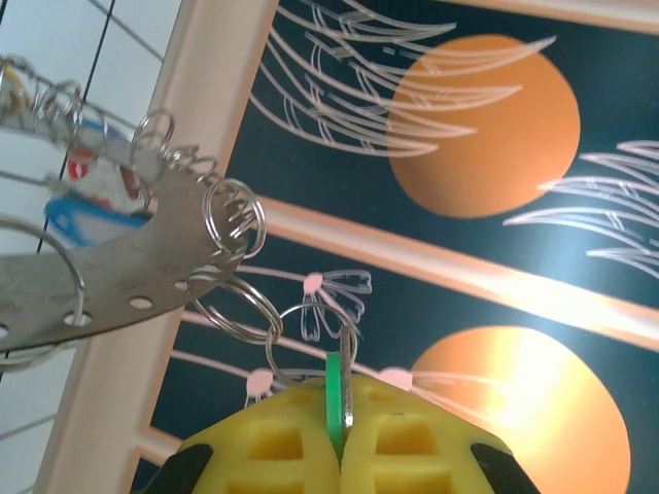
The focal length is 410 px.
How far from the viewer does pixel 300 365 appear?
0.528m

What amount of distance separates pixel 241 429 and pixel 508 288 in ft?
1.556

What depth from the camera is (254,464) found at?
2.37 inches

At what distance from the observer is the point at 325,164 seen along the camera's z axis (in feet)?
1.761

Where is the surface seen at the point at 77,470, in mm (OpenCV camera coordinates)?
(-362, 316, 579)

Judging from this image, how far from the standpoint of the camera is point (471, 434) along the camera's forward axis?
2.55 inches

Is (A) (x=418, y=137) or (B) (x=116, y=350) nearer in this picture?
(A) (x=418, y=137)

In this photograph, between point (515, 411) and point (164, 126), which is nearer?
point (515, 411)

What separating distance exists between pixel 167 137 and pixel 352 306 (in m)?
0.336

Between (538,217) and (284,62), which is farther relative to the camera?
(284,62)

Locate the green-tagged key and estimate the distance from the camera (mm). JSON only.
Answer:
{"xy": [333, 397], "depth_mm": 74}

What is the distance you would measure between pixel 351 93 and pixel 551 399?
1.473ft

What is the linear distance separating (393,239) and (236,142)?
0.254 m

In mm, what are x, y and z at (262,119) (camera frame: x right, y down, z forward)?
(-92, -180, 557)

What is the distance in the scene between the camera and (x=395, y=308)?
50.9 centimetres

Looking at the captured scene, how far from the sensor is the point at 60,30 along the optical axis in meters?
0.398

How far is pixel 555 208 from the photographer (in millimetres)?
478

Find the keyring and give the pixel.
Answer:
(114, 262)

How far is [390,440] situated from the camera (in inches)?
2.82
